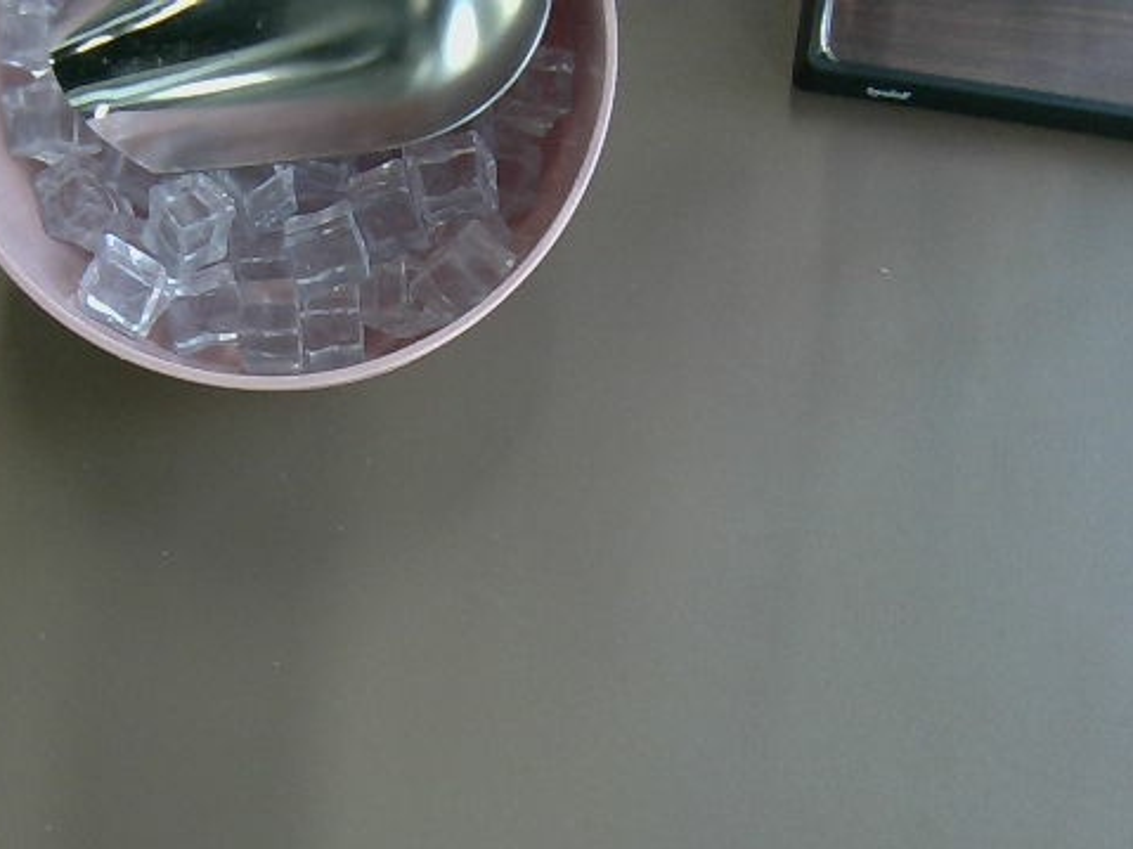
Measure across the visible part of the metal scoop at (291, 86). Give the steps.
Actual span ~ 13.2 cm
Opposite edges: (60, 86), (509, 86)
Apparent span = 509 - 60 = 449 px
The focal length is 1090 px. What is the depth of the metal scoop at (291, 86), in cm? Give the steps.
Distance = focal length * actual span / apparent span = 1090 * 13.2 / 449 = 32.0 cm
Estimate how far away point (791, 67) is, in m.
0.41
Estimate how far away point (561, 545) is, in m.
0.40
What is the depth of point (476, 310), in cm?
30.9
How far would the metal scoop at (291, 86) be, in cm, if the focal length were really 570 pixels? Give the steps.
Distance = focal length * actual span / apparent span = 570 * 13.2 / 449 = 16.8 cm
